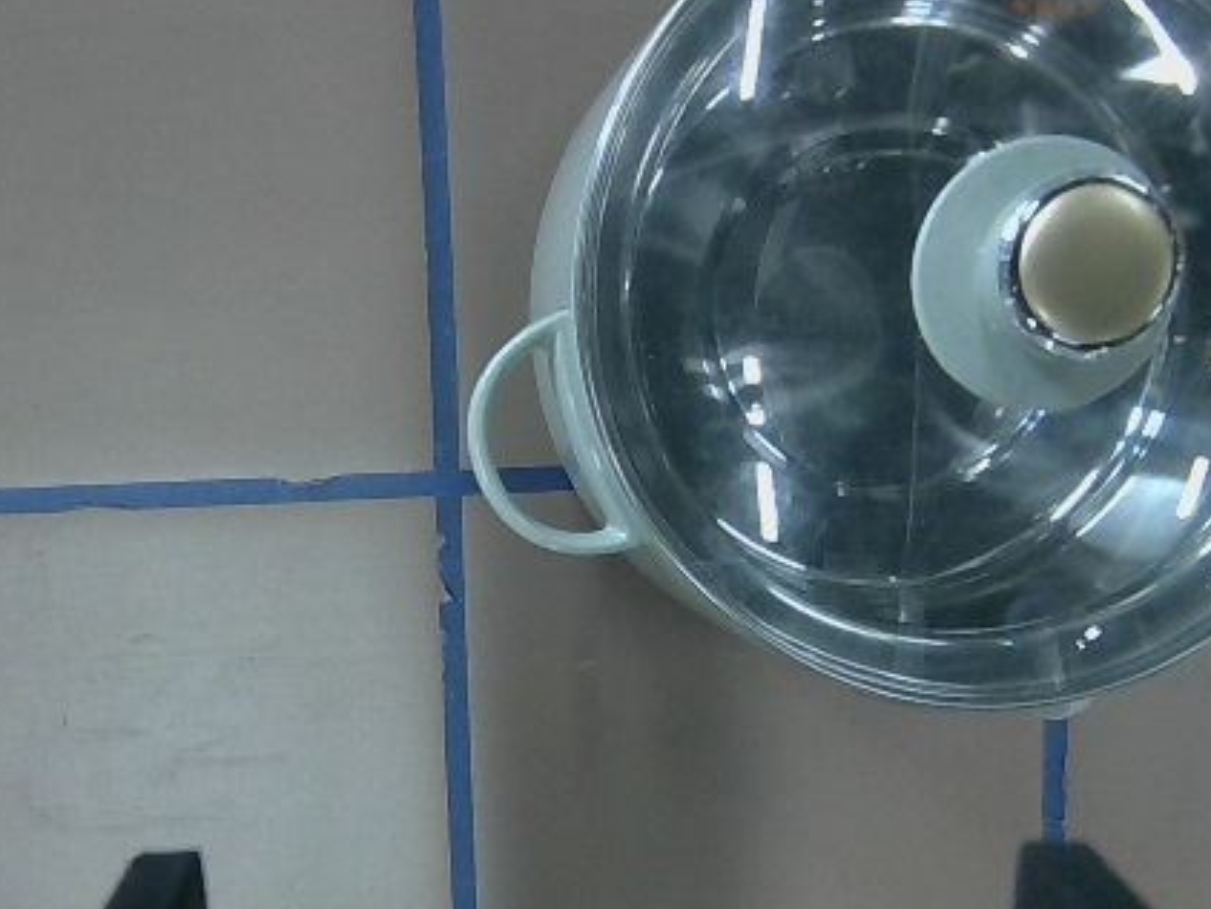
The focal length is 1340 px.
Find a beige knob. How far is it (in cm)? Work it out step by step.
Position in the image: (1097, 256)
Endpoints: (1041, 319), (1155, 206)
Span in the image = √((1155 − 1041)² + (319 − 206)²) = 161 px
Physical span ≈ 3.7 cm
Distance = focal length × physical span / span in the image = 1340 × 3.7 / 161 = 30.8 cm
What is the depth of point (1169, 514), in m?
0.416
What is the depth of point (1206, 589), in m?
0.397
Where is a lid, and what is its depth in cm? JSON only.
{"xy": [942, 90], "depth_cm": 42.6}
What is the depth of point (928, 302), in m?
0.342
